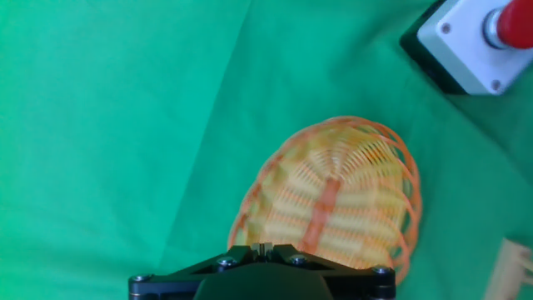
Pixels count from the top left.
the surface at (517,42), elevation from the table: 92 millimeters
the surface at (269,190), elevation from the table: 20 millimeters
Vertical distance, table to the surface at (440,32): 64 millimeters
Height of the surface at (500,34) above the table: 85 millimeters
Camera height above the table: 334 millimeters
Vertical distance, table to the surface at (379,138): 34 millimeters
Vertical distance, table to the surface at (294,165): 16 millimeters
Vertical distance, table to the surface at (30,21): 0 millimeters
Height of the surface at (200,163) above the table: 0 millimeters
